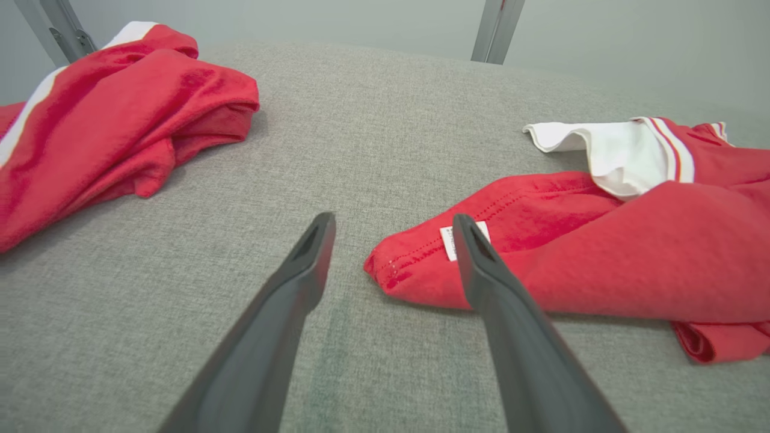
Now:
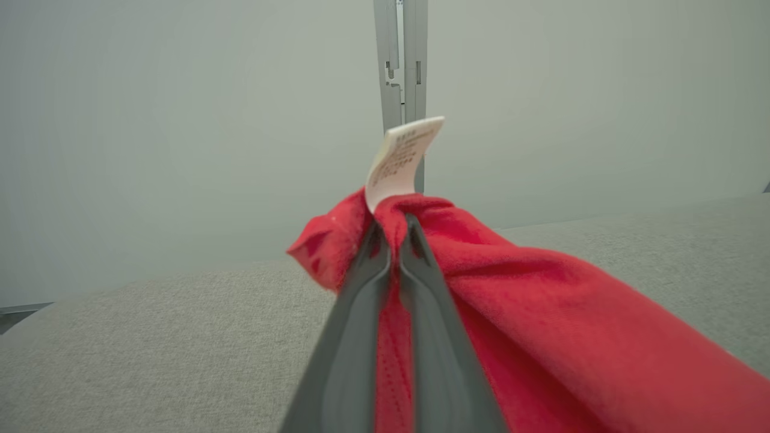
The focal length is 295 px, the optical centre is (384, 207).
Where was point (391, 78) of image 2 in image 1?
out of view
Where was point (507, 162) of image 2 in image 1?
[588, 51]
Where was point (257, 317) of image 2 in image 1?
[401, 56]
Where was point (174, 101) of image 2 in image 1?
out of view
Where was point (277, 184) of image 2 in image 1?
[379, 23]
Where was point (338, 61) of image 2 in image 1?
out of view
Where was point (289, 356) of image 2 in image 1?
[429, 71]
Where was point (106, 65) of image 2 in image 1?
out of view
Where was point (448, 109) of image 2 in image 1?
out of view
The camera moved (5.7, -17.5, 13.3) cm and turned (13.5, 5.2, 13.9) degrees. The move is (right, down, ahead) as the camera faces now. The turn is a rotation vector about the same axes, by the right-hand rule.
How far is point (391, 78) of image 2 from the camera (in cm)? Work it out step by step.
Same point in image 1: out of view, so can't triangulate
Depth: about 47.0 cm
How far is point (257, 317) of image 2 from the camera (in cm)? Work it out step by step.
Same point in image 1: (401, 56)
Lens distortion: small
Without the rotation = (401, 56) rotated by (-13.5, -5.2, -13.9) degrees = (348, 138)
Parallax in y = 138 - 317 = -179 px
Pixels from centre = 138 - 207 = -69 px
Depth = (focal length * move down - pixels from centre * move ahead) / parallax = (295 * (-17.5) - (-69) * 13.3) / (-179) = (-5162.5 - (-917.7)) / (-179) = -4244.8 / (-179) = 23.7 cm
